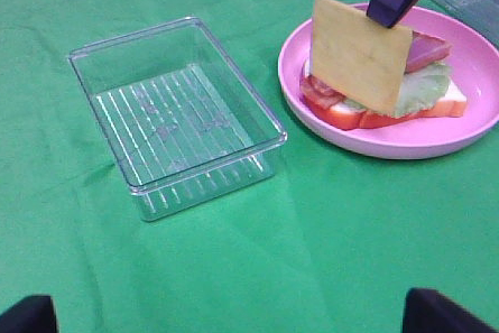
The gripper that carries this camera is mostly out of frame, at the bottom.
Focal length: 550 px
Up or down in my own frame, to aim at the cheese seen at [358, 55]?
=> Up
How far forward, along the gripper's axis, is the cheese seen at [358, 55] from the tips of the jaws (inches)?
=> Around 14.3 in
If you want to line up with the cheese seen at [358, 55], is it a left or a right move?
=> Right
